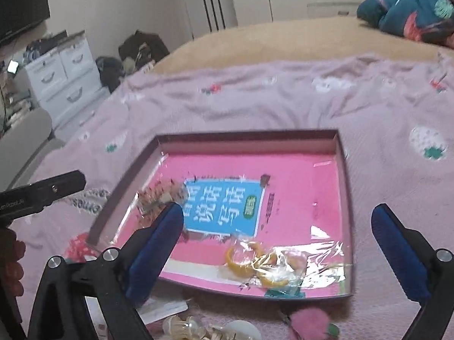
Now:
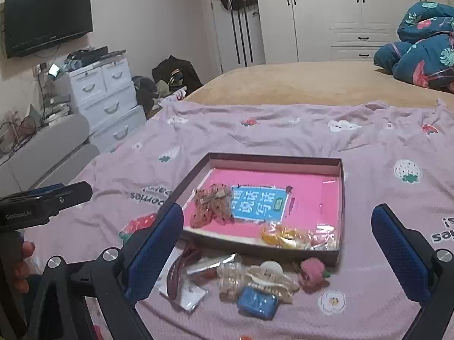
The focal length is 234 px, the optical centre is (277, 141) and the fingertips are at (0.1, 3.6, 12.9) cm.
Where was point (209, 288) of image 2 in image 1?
out of view
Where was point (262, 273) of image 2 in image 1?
out of view
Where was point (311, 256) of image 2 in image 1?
[307, 306]
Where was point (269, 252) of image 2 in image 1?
[239, 297]
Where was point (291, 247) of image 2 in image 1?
[274, 286]
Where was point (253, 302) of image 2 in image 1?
out of view
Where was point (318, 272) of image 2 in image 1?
[320, 334]
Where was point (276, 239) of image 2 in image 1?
[250, 269]
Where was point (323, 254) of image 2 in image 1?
[325, 300]
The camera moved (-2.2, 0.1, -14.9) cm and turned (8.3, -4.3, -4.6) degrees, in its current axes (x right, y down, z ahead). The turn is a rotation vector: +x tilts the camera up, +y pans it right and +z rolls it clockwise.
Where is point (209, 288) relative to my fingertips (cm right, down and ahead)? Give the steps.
In image 1: out of view, so can't triangulate
Estimated depth ≈ 26.0 cm
Right of the camera ≈ -9.2 cm
Down from the camera ≈ 20.0 cm
Offset = (right, down, depth) - fingertips = (-9.2, 20.0, 26.0) - (0.1, 3.6, 12.9) = (-9.3, 16.4, 13.1) cm
Between the fingers? no
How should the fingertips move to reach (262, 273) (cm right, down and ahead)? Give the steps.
In image 1: out of view, so can't triangulate
Estimated depth ≈ 25.5 cm
Right of the camera ≈ -1.8 cm
Down from the camera ≈ 16.3 cm
Offset = (right, down, depth) - fingertips = (-1.8, 16.3, 25.5) - (0.1, 3.6, 12.9) = (-1.9, 12.7, 12.6) cm
Between the fingers? no
